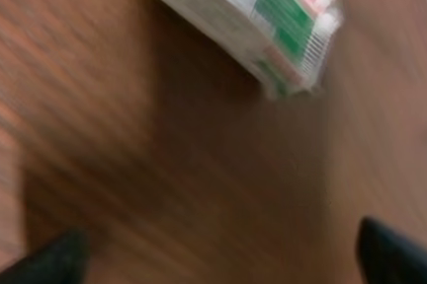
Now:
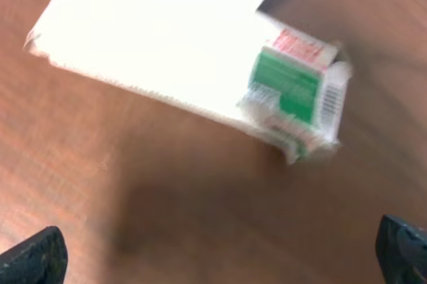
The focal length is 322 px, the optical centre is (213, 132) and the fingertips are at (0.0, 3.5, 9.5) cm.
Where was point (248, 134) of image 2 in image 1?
[236, 60]
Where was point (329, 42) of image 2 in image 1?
out of view
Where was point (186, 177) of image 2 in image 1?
[164, 93]
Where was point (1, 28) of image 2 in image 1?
out of view
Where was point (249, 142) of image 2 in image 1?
[233, 69]
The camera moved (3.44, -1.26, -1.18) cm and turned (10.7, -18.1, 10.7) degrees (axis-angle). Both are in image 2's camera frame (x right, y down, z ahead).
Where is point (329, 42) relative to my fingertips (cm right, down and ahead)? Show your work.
In image 1: out of view, so can't triangulate
Depth ≈ 18.3 cm
Right of the camera = (x - centre x) × depth / focal length = (329 - 213) × 18.3 / 322 = 6.6 cm
Down from the camera = (y - centre y) × depth / focal length = (42 - 132) × 18.3 / 322 = -5.1 cm
From the fingertips = (right, down, depth) - fingertips = (6.6, -5.1, 18.3) - (0.0, 3.5, 9.5) = (6.6, -8.6, 8.8) cm
Between the fingers? no
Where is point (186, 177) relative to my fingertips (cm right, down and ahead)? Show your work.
In image 1: (164, 93)
Lens distortion: small
With the camera's turn undone = (164, 93) rotated by (-10.7, 18.1, -10.7) degrees = (266, 154)
Disparity in x = 266 - 186 = 80 px
Pixels from centre = 266 - 213 = 53 px
Depth = (focal length × move right - pixels from centre × move ahead) / disparity = (322 × 3.44 - 53 × (-1.18)) / 80 = (1107.68 - (-62.54)) / 80 = 1170.22 / 80 = 14.6 cm
Right of the camera = (x - centre x) × depth / focal length = (186 - 213) × 14.6 / 322 = -1.2 cm
Down from the camera = (y - centre y) × depth / focal length = (177 - 132) × 14.6 / 322 = 2.0 cm
From the fingertips = (right, down, depth) - fingertips = (-1.2, 2.0, 14.6) - (0.0, 3.5, 9.5) = (-1.2, -1.5, 5.1) cm
Between the fingers? no
